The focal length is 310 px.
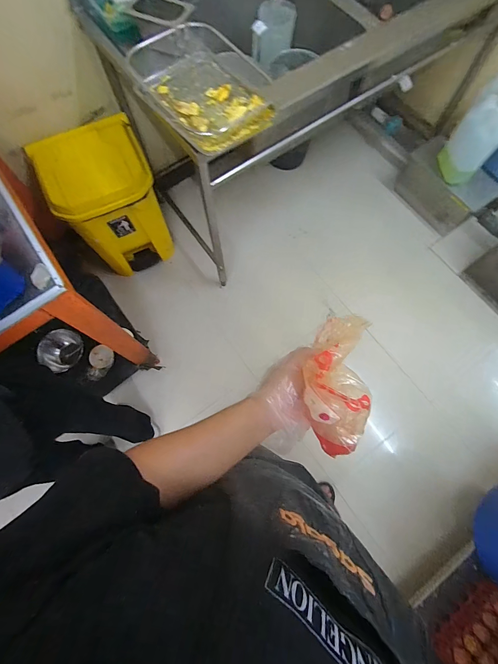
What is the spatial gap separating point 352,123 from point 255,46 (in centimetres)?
80.4

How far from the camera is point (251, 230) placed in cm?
167.6

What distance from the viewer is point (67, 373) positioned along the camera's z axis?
4.411 feet

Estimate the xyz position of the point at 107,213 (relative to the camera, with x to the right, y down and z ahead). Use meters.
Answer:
(-0.553, -0.464, 1.207)

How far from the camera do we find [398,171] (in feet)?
5.798

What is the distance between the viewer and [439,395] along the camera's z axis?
177.0cm

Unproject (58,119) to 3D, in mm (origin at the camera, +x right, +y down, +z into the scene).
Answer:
(-770, -858, 1249)

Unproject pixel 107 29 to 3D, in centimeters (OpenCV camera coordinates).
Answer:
(-42.4, -90.5, 92.6)

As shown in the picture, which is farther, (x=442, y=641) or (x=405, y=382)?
(x=405, y=382)

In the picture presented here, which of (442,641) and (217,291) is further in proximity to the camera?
(217,291)

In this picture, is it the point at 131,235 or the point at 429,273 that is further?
the point at 429,273

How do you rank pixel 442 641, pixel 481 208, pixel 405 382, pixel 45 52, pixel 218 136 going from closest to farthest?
pixel 218 136 < pixel 442 641 < pixel 45 52 < pixel 405 382 < pixel 481 208

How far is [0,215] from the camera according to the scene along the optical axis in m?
0.784

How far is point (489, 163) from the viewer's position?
57.88 inches

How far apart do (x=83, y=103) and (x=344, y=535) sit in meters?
1.667

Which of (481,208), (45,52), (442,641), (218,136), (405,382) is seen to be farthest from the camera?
(481,208)

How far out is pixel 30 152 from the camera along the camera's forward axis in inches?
45.23

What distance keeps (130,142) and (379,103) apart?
1401mm

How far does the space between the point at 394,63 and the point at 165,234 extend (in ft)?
3.701

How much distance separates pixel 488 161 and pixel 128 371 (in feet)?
6.418

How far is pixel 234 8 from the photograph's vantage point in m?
1.074

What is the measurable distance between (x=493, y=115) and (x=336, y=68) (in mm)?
842

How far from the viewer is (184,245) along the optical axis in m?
1.757
